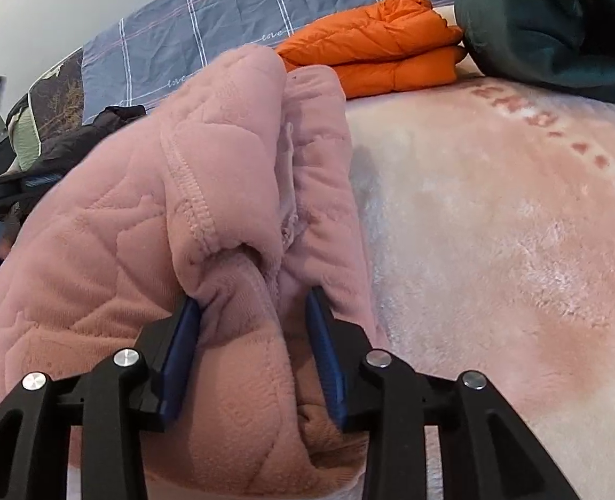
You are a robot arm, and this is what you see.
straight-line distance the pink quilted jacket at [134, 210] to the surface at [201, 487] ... 10 cm
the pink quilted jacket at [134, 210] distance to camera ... 11 cm
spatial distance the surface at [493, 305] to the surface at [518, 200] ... 7 cm
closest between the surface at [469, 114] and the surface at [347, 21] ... the surface at [469, 114]
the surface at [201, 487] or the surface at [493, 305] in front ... the surface at [201, 487]
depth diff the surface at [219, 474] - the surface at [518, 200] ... -9 cm
